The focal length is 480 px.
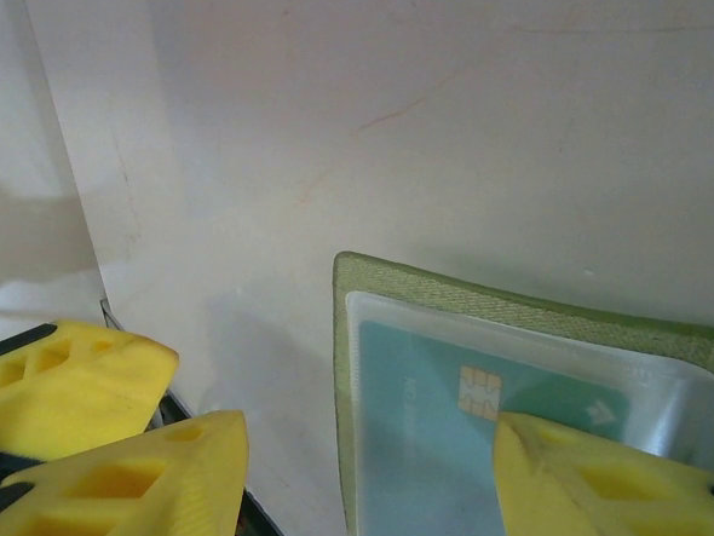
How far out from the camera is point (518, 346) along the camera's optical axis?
0.09 meters

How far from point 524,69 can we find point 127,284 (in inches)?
16.98

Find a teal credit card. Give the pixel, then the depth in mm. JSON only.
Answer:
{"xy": [465, 391], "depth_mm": 104}

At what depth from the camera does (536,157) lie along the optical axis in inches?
3.61

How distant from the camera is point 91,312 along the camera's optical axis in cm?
58.9

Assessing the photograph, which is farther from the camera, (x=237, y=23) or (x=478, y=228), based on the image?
(x=237, y=23)

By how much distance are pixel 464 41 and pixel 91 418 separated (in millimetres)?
143

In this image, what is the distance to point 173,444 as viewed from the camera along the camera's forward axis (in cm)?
7.7

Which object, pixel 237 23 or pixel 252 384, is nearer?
pixel 237 23

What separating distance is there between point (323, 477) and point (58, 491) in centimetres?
17.0

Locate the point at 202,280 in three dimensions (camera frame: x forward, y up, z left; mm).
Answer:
(269, -7, 87)

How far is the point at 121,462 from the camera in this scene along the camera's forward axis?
7.3cm

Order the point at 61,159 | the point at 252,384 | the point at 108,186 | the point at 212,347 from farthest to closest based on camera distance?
the point at 61,159 > the point at 108,186 > the point at 212,347 > the point at 252,384

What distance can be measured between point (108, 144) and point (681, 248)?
0.37 m

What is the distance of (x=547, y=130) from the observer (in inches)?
3.48

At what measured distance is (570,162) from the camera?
0.09 meters

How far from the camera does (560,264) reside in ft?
0.31

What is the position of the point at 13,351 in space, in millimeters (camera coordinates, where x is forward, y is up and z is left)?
(140, -24, 100)
